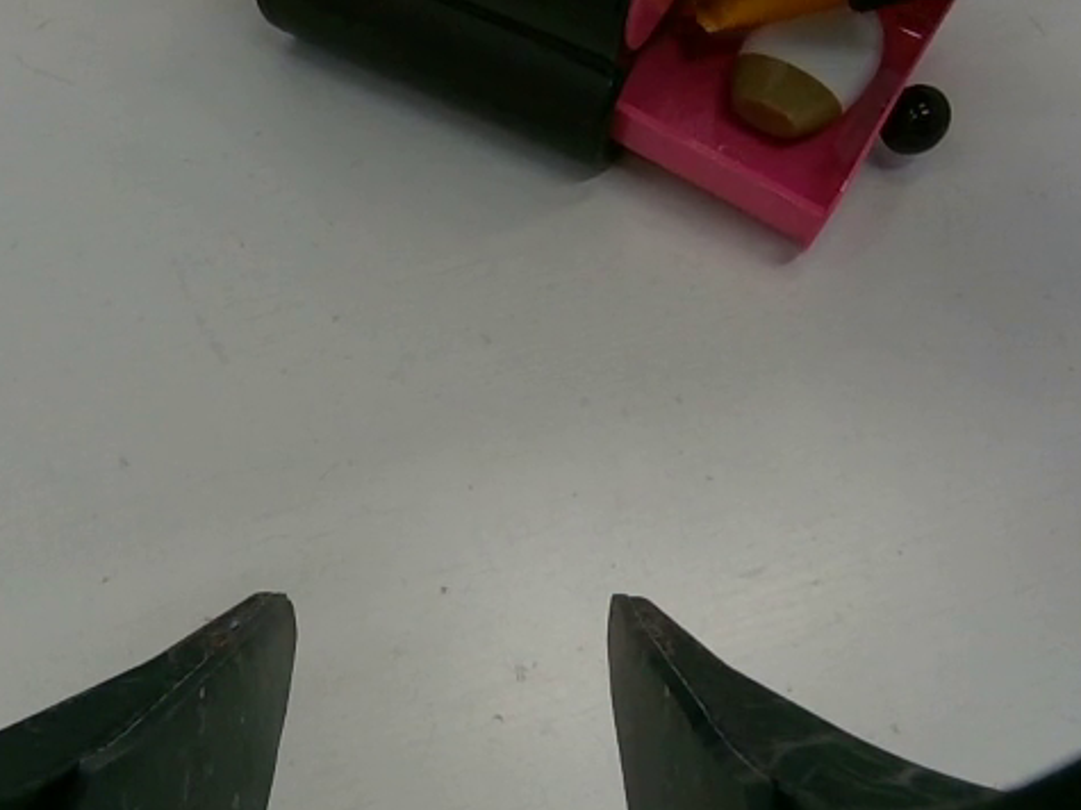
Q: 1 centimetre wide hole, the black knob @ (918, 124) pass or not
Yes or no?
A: No.
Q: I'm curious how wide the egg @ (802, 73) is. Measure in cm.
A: 7.2
